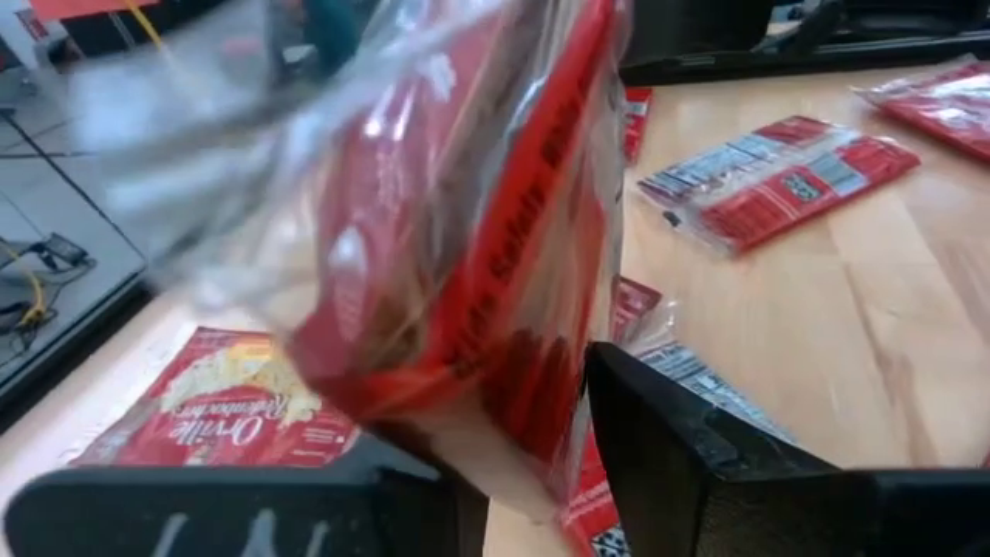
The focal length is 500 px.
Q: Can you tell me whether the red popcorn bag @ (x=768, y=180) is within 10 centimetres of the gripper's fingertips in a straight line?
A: no
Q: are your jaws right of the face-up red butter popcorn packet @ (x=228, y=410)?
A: yes
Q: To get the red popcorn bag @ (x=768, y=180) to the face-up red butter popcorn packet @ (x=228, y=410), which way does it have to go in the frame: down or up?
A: down
